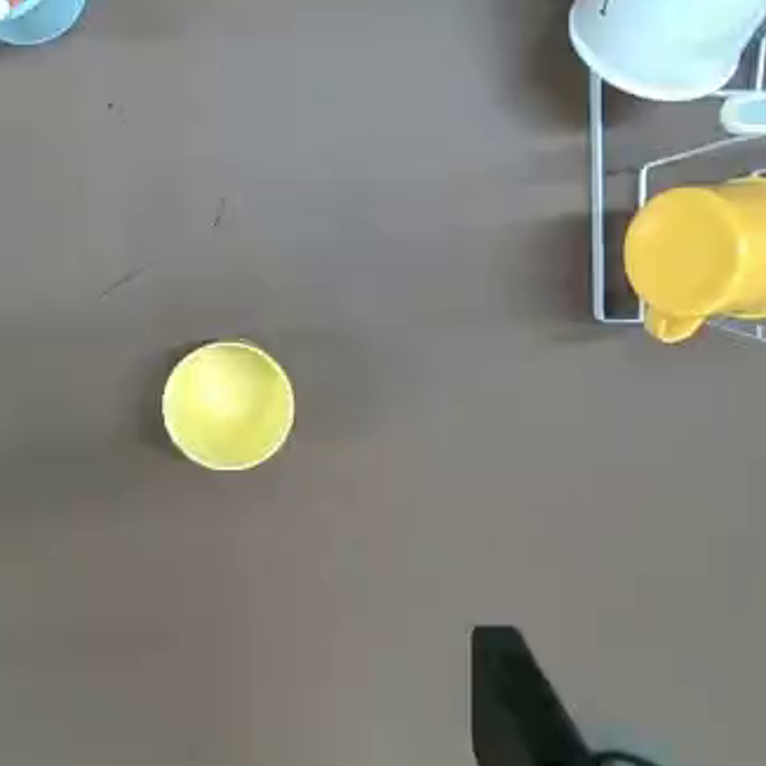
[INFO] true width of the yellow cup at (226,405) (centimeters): 8.5
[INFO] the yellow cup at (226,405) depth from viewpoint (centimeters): 59.3
